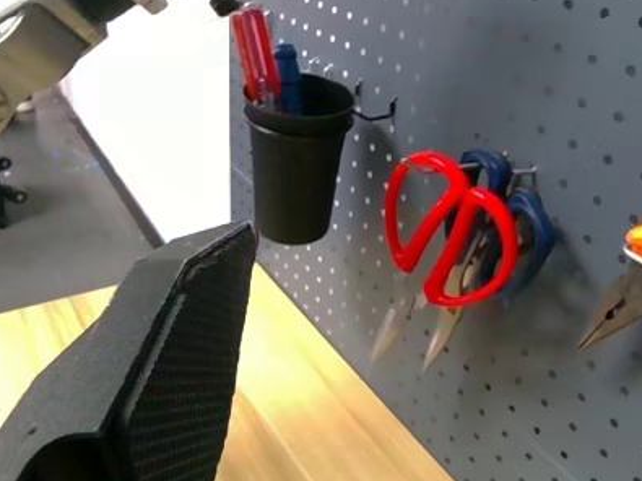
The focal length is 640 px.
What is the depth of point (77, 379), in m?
0.064
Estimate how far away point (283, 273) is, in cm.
74.0
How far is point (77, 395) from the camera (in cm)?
6.2
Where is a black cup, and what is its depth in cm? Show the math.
Pixel: (298, 148)
Opposite edges: (252, 160), (340, 160)
Size in the image = 340 - 252 = 88 px
Actual size ~ 6.7 cm
Distance = focal length * actual size / size in the image = 640 * 6.7 / 88 = 48.7 cm
